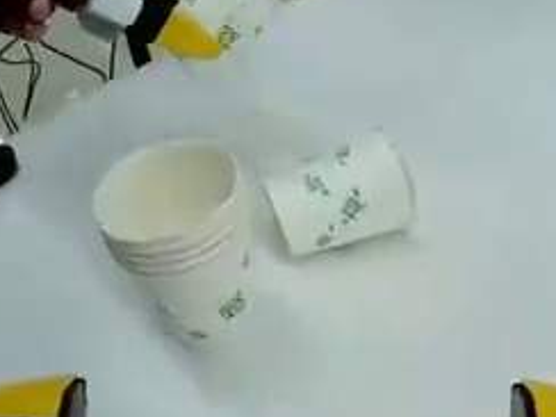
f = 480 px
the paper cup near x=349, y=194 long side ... 0.08m
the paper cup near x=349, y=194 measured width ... 0.06m
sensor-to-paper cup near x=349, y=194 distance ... 0.29m
